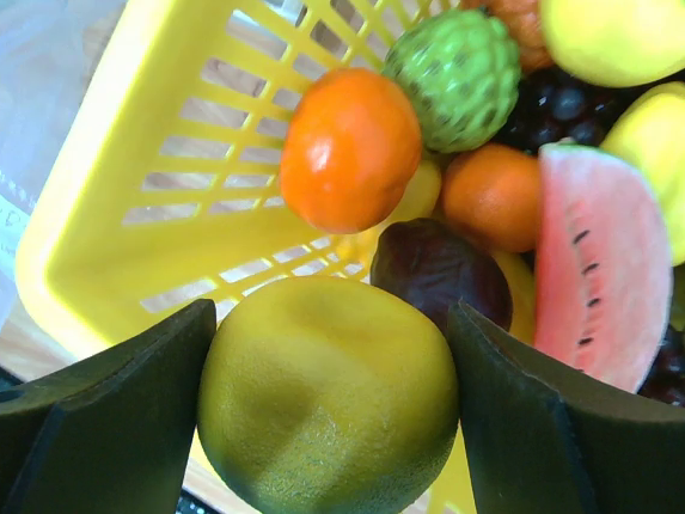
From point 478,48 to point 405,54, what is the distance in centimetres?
3.7

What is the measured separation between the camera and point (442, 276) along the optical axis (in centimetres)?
22.6

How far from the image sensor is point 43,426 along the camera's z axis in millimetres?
66

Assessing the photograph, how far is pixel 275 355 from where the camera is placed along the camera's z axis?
11.6cm

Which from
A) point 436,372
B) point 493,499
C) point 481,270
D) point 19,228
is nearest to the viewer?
point 493,499

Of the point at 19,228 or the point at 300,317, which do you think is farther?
the point at 19,228

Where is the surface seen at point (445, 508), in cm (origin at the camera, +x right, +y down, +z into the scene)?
(4.3, 10.4, 19.1)

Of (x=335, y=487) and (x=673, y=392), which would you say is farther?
(x=673, y=392)

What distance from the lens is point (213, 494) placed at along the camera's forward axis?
443mm

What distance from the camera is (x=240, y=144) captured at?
20.3 centimetres

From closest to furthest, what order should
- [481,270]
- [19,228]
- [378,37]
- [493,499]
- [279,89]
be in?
[493,499] < [279,89] < [481,270] < [378,37] < [19,228]

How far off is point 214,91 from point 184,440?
117 millimetres

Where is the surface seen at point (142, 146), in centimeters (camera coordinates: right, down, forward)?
(-6.6, -3.7, 15.5)

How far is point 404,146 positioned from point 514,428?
0.150 meters

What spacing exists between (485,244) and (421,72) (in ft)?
0.351

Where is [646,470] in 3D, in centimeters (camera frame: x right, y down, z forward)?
(3.4, 2.4, 5.1)

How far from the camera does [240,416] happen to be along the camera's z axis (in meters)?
0.112

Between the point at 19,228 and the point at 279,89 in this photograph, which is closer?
the point at 279,89

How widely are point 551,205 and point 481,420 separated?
106mm

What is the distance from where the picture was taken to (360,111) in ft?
0.668

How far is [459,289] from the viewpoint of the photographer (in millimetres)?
222

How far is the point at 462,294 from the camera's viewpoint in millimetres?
221
